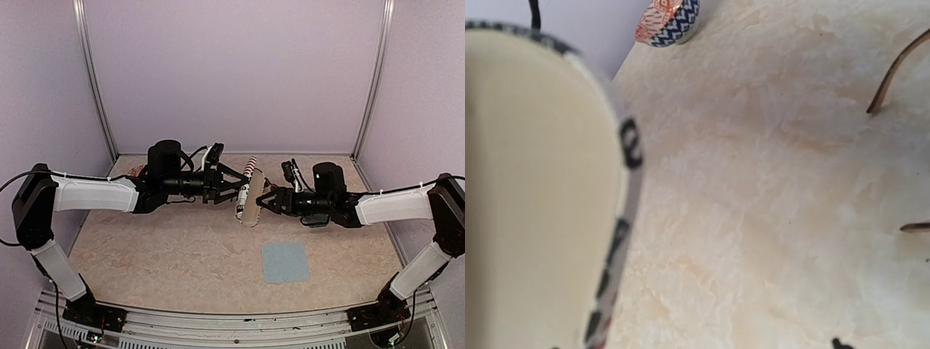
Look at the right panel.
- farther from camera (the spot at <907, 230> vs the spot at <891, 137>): the spot at <891, 137>
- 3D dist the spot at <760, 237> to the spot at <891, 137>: 12.3 cm
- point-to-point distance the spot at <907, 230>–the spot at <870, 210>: 3.0 cm
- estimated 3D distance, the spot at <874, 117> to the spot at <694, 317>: 21.4 cm
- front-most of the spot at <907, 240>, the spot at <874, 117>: the spot at <907, 240>
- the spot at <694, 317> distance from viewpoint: 30.1 cm
